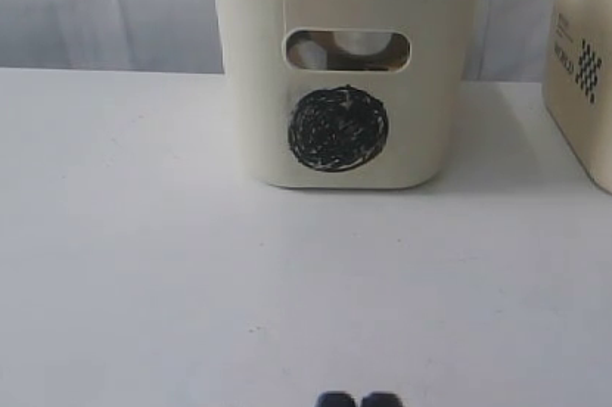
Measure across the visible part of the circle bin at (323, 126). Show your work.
Physical size: about 15.7 cm
Opposite edges: (224, 59), (465, 59)
Apparent size = 465 - 224 = 241 px
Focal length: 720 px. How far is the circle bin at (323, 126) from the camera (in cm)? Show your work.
Distance from the camera = focal length * physical size / apparent size = 720 * 15.7 / 241 = 46.9 cm
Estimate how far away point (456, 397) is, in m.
0.357
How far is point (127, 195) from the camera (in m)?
0.507
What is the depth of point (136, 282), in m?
0.425
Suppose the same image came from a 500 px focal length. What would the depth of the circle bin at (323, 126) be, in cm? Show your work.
Distance from the camera = focal length * physical size / apparent size = 500 * 15.7 / 241 = 32.6 cm
